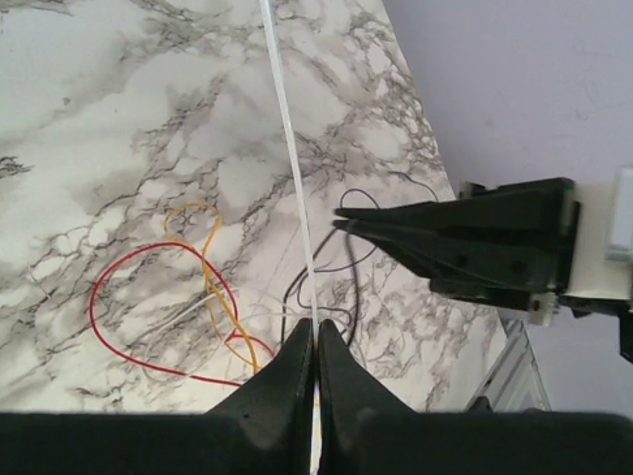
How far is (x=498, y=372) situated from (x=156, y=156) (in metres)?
0.564

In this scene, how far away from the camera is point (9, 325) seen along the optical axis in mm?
275

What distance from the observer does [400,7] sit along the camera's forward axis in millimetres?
793

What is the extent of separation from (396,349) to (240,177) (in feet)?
0.822

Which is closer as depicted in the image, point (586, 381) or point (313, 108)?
point (313, 108)

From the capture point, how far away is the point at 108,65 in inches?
14.34

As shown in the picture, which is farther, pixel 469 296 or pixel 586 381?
pixel 586 381

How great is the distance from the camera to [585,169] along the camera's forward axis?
71.3 centimetres

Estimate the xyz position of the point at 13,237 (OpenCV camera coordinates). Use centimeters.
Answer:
(-17.1, 0.0, 28.8)

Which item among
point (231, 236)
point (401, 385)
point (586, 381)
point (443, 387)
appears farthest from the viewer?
point (586, 381)

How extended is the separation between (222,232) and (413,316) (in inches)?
10.77

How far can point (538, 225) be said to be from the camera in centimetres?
26.4

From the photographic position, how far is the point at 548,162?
2.417 feet

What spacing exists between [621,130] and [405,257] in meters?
0.521

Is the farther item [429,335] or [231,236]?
[429,335]

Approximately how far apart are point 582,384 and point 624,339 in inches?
21.77

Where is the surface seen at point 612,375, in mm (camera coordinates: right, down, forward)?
(462, 215, 774)

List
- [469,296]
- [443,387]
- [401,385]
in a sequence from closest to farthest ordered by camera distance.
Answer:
[469,296] < [401,385] < [443,387]

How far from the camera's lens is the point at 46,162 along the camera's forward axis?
1.027 ft

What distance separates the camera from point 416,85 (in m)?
0.811

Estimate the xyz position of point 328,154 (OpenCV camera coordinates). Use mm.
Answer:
(13, -86, 537)

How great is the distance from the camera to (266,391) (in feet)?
0.295

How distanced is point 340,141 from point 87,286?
0.325 meters
